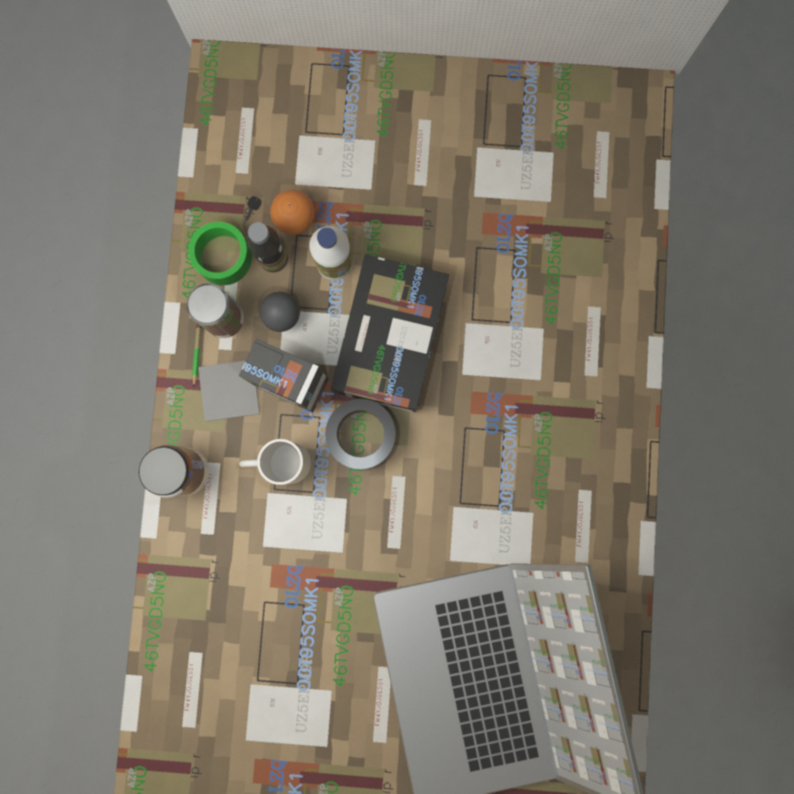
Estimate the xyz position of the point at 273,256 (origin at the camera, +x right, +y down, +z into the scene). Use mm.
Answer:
(-196, -224, 1288)

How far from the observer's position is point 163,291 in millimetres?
2276

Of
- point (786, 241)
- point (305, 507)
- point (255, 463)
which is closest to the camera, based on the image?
point (255, 463)

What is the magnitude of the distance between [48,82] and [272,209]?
1424 mm

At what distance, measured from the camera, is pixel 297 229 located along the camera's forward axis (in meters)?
1.334

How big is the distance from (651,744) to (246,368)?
161.8 centimetres

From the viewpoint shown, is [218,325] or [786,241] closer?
[218,325]

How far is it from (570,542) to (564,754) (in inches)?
12.68

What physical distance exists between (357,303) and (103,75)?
1512 mm

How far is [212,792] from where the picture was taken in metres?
1.291

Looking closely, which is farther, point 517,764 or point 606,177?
point 606,177

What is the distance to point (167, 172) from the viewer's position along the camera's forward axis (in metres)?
2.311

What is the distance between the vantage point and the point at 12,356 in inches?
89.04

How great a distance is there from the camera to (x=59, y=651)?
2.180m

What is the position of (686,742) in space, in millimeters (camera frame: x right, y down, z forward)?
(764, 913, 2142)

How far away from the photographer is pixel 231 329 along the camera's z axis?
1.319 meters

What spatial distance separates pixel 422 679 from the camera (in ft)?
4.244

